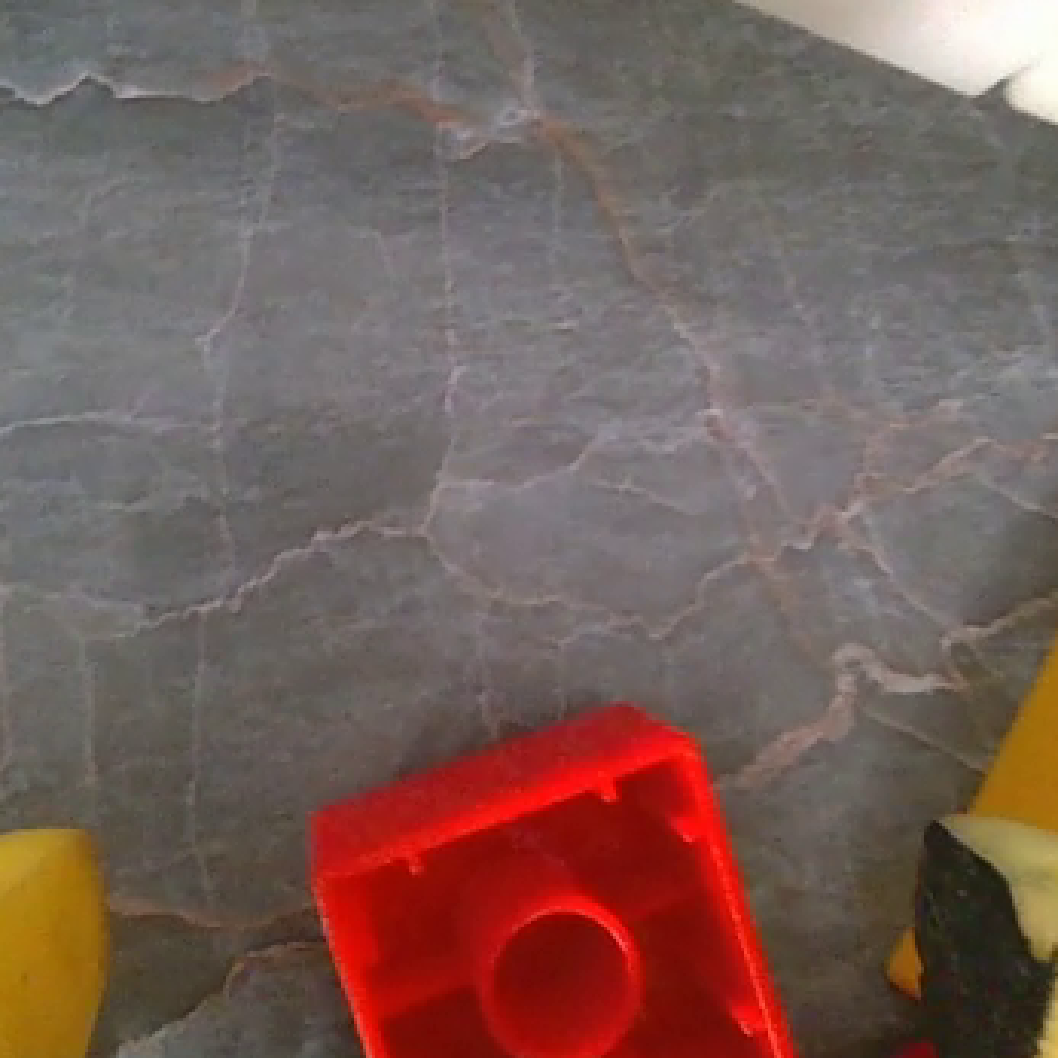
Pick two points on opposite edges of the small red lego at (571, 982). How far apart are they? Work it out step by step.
True size ≈ 3.0 cm
Opposite edges: (366, 1046), (750, 928)
Apparent size = √((750 - 366)² + (1046 - 928)²) = 402 px
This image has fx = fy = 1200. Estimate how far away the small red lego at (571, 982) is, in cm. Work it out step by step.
Depth = focal length · true size / apparent size = 1200 · 3.0 / 402 = 9.0 cm
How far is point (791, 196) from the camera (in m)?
0.125
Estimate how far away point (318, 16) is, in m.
0.118
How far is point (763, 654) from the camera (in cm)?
12.1
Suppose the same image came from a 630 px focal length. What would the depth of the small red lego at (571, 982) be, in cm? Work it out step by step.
Depth = focal length · true size / apparent size = 630 · 3.0 / 402 = 4.7 cm
